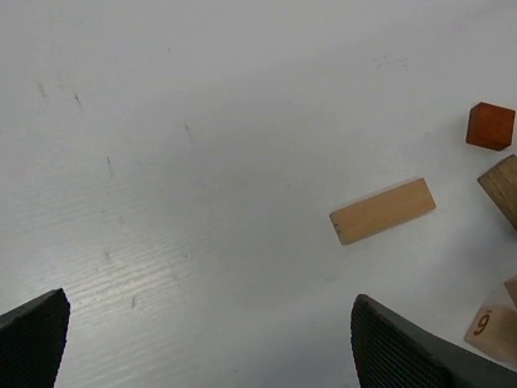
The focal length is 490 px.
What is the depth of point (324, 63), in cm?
38.9
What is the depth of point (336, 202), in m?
0.37
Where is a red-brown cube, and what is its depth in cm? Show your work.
Position in the image: (490, 125)
Opposite edges: (469, 122), (513, 131)
Size in the image = sqrt((513 - 469)**2 + (131 - 122)**2) = 45 px
Actual size ~ 3.4 cm
Distance from the camera = focal length * actual size / size in the image = 490 * 3.4 / 45 = 37.0 cm
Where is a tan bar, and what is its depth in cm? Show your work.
Position in the image: (381, 212)
Opposite edges: (334, 230), (429, 192)
Size in the image = sqrt((429 - 334)**2 + (230 - 192)**2) = 102 px
Actual size ~ 7.7 cm
Distance from the camera = focal length * actual size / size in the image = 490 * 7.7 / 102 = 37.0 cm
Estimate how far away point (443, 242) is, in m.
0.37
